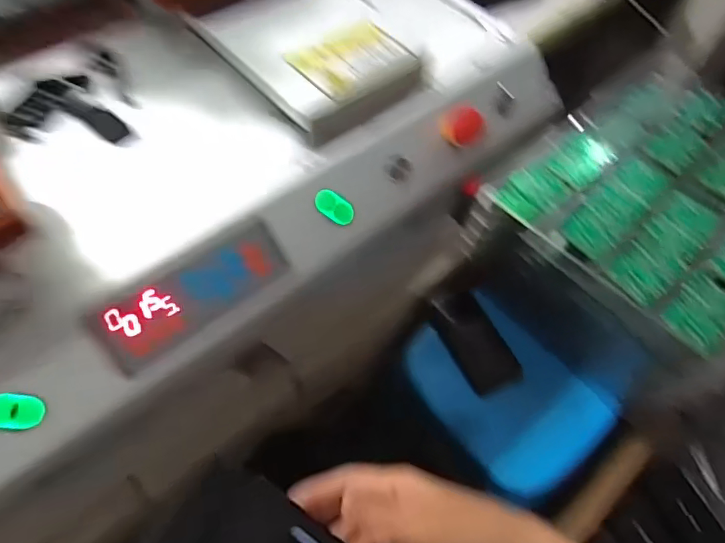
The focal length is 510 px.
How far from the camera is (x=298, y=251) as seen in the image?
1.105 feet

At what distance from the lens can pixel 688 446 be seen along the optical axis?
2.680ft

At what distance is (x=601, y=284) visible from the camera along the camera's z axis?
2.026 ft

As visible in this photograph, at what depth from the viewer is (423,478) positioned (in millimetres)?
398

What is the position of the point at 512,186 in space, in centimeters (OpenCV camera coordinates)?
(20.6, -11.8, 68.4)

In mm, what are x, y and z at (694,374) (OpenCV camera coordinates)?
(389, 119, 598)

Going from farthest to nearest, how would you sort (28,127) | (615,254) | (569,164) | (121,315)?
(569,164)
(615,254)
(28,127)
(121,315)

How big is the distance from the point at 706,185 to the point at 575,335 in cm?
28.1

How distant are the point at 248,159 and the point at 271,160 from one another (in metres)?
0.017

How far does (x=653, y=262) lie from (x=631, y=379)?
15.8 centimetres

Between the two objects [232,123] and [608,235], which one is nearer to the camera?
[232,123]

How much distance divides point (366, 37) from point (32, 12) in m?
0.262

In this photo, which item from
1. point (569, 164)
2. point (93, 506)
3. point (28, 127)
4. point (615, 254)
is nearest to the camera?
point (28, 127)

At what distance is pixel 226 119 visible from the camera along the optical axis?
37.4 cm

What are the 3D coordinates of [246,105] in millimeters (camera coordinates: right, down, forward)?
(-89, -128, 382)

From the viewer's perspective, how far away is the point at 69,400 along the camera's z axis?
27.9 centimetres

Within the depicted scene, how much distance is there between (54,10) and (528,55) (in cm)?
38.6

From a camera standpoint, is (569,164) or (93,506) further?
(569,164)

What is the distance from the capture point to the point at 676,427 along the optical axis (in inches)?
32.61

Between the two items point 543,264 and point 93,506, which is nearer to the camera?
point 93,506

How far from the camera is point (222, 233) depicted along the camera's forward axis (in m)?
0.313

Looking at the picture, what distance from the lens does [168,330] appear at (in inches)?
11.87

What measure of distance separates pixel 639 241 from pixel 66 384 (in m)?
0.648
